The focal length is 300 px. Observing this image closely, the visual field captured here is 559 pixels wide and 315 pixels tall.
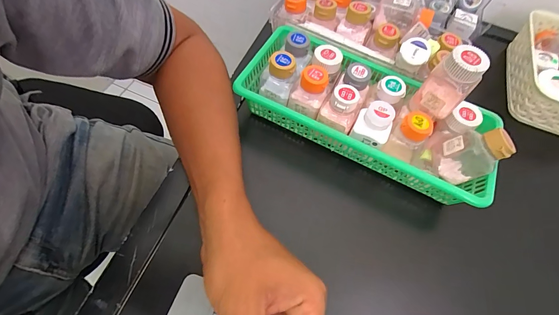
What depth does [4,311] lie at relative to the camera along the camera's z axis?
0.38 m

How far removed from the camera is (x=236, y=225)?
0.23 metres

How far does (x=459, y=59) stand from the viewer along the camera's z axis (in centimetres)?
27.8

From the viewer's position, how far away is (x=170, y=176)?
33.9 centimetres

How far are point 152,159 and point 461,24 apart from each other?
52.6cm

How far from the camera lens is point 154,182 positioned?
47.5cm

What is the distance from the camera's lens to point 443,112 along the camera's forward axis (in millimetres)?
317

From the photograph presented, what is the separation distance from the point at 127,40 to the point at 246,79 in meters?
0.13

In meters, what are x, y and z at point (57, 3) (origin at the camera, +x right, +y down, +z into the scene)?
(-0.170, -0.118, 0.229)

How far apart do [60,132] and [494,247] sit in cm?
69.9

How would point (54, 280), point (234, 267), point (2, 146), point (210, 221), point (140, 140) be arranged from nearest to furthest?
point (234, 267) → point (210, 221) → point (2, 146) → point (54, 280) → point (140, 140)

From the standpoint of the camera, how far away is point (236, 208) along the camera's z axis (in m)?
0.24

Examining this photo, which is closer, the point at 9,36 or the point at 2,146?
the point at 9,36

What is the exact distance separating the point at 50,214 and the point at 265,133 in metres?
0.30

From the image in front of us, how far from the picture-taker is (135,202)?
460 millimetres

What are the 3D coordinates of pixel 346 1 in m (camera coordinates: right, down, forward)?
(0.093, -0.217, 0.416)

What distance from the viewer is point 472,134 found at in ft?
1.08

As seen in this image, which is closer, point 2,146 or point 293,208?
point 2,146

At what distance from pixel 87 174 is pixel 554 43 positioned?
767mm

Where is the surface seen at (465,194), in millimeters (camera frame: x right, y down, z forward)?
(187, 38, 301)

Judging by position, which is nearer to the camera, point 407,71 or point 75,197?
point 407,71

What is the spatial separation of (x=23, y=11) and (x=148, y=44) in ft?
0.35

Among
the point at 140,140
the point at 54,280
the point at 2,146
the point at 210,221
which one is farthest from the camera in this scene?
the point at 140,140
